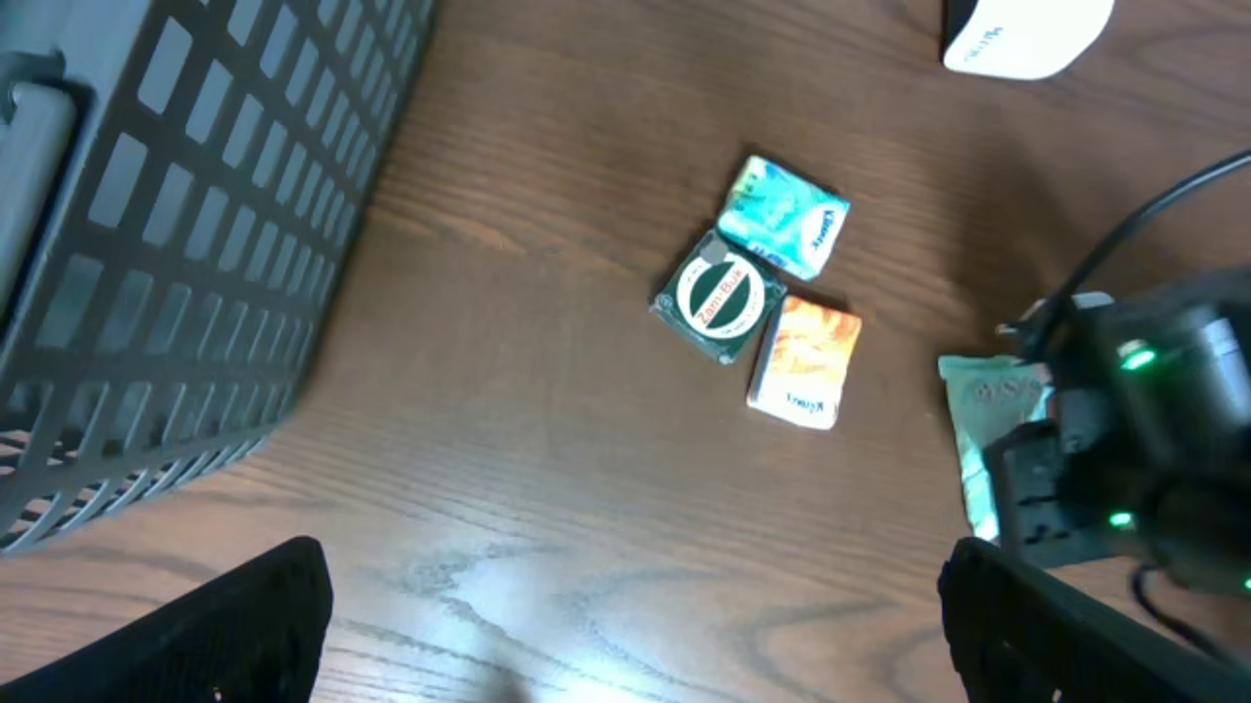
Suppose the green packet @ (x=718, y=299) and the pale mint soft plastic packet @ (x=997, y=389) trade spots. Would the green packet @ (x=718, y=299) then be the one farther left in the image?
No.
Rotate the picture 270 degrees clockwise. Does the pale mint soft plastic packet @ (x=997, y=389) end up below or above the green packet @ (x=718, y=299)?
Above.
